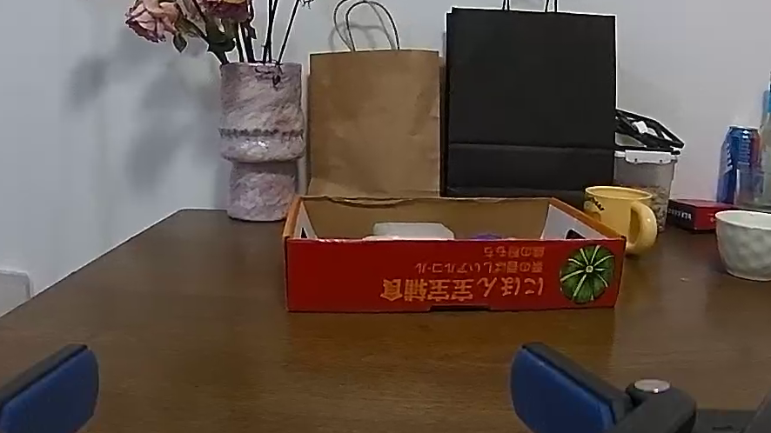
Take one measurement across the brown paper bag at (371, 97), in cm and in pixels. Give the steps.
Real size ≈ 20.9 cm
Edges: (307, 97), (439, 97)
Size in pixels = 439 - 307 = 132 px
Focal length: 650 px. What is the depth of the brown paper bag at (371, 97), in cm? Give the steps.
Distance from the camera = focal length × real size / size in pixels = 650 × 20.9 / 132 = 102.9 cm
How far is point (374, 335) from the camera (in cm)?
54.5
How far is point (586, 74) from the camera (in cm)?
87.9
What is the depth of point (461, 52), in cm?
91.2
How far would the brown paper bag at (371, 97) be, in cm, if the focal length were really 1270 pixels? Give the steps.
Distance from the camera = focal length × real size / size in pixels = 1270 × 20.9 / 132 = 201.1 cm
